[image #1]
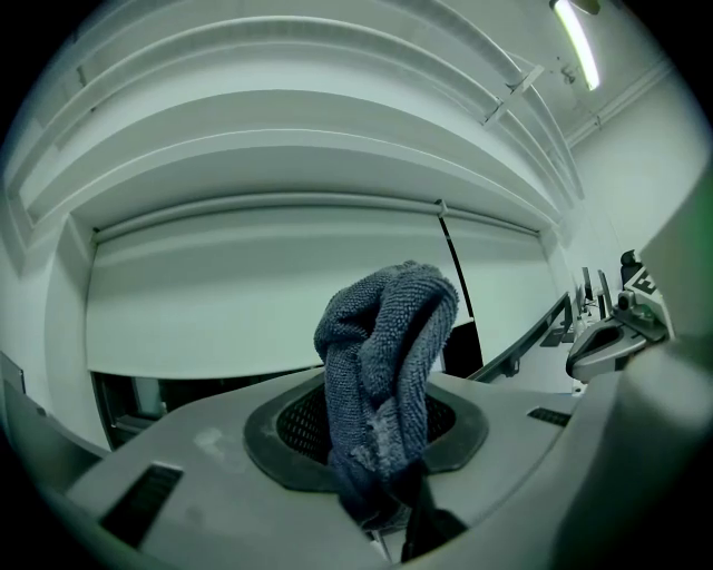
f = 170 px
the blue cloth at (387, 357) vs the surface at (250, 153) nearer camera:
The blue cloth at (387, 357).
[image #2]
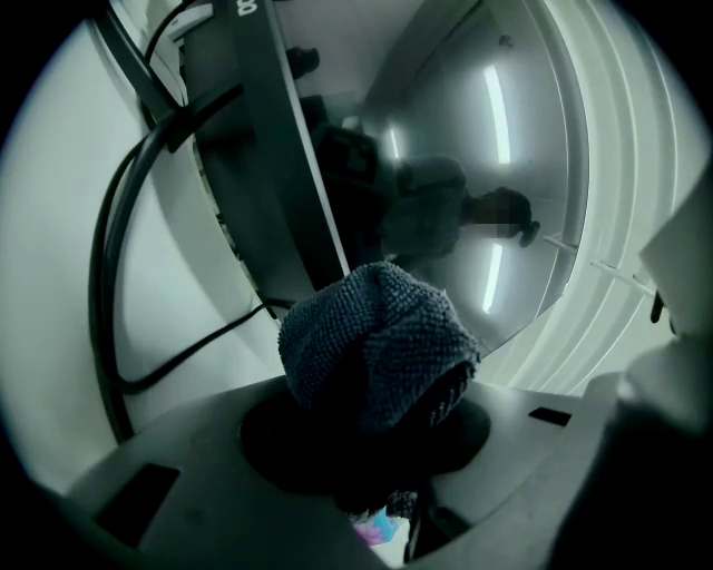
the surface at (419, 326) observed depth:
0.070 metres.
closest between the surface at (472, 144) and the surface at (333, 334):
The surface at (333, 334).
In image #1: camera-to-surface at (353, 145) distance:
0.457 metres.
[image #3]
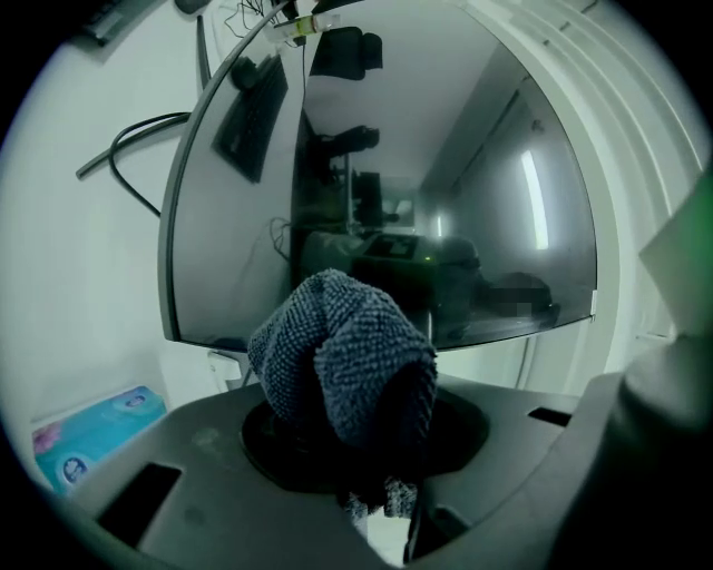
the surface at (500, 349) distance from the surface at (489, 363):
0.072 metres.
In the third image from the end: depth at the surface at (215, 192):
0.444 metres.
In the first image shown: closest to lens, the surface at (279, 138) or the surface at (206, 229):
The surface at (279, 138).
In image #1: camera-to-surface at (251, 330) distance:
0.430 metres.
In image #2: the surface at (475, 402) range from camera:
0.066 metres.
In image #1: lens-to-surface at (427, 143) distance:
0.607 metres.
